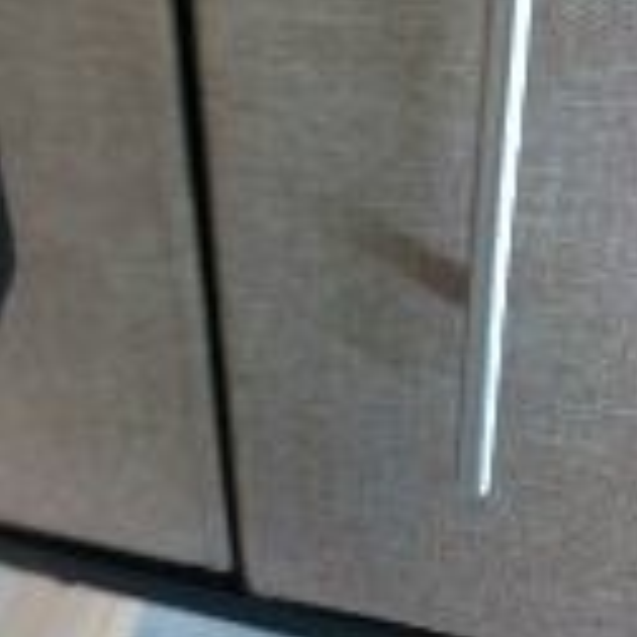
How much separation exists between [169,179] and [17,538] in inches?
7.22

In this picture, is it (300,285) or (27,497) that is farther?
(27,497)

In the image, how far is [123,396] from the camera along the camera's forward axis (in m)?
0.280

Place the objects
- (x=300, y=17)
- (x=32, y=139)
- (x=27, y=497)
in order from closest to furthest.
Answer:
1. (x=300, y=17)
2. (x=32, y=139)
3. (x=27, y=497)

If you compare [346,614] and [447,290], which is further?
[346,614]

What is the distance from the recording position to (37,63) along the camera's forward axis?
234 mm

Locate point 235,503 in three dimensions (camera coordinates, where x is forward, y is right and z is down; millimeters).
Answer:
(293, -39, 65)

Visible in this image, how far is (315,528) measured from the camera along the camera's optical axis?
274 mm

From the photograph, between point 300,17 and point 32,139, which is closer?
point 300,17

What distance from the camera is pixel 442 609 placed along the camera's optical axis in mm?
272

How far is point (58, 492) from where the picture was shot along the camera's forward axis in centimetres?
31.1

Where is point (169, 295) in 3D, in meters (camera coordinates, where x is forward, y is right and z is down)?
(0.256, -0.061, -0.007)

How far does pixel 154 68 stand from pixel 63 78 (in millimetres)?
39

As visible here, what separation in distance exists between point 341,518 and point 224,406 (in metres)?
0.062

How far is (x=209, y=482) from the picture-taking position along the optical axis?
28.7 cm

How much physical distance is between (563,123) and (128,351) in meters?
0.184

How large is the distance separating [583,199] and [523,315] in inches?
1.38

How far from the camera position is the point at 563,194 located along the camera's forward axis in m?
0.196

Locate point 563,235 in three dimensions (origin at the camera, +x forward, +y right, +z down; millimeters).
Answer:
(201, 78, -20)

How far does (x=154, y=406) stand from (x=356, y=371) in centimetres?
9.7

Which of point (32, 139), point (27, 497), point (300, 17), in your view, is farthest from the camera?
point (27, 497)

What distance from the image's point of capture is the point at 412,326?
22.6 cm

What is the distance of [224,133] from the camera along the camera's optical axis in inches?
8.63
